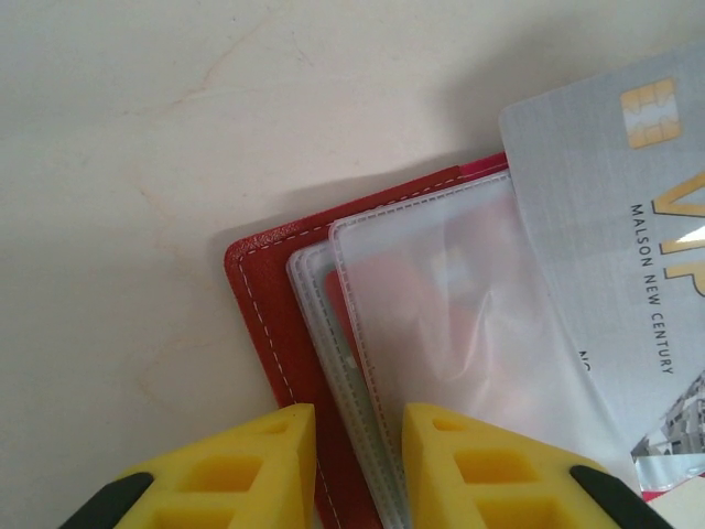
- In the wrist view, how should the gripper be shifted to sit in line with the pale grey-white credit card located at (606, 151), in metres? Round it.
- 0.05 metres to the right and 0.06 metres up
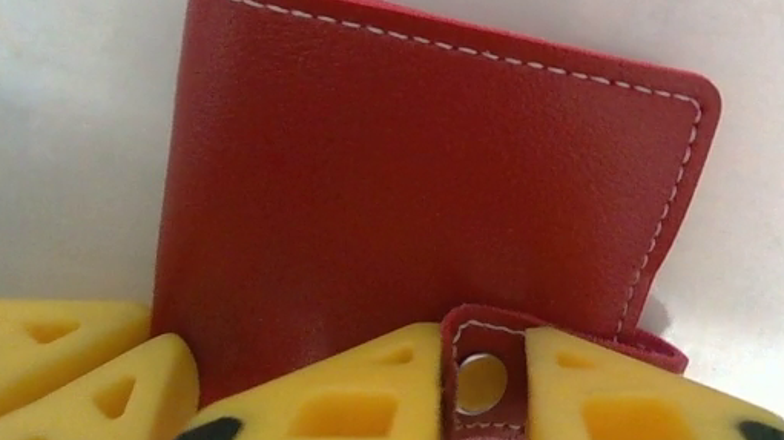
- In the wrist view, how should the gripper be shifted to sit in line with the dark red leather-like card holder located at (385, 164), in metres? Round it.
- 0.01 metres to the left and 0.03 metres up
